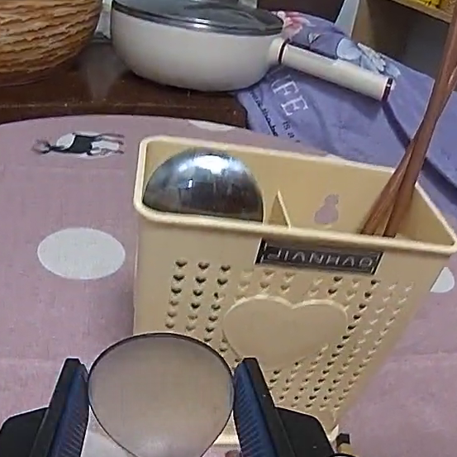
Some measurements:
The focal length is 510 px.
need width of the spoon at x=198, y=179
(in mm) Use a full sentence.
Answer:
The breadth of the spoon at x=198, y=179 is about 25 mm.
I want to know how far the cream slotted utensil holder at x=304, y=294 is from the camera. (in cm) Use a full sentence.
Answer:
The z-distance from the camera to the cream slotted utensil holder at x=304, y=294 is 20.7 cm.
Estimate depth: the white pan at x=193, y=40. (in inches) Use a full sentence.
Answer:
The white pan at x=193, y=40 lies at roughly 26.9 in from the camera.
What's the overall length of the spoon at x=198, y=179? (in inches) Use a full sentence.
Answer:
The span of the spoon at x=198, y=179 along its longest direction is 1.6 in.
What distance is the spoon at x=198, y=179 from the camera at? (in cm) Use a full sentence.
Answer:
The distance between the lens and the spoon at x=198, y=179 is 19.0 cm.
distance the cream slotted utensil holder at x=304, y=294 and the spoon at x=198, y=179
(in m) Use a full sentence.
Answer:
The real-world distance between the cream slotted utensil holder at x=304, y=294 and the spoon at x=198, y=179 is approximately 0.067 m.
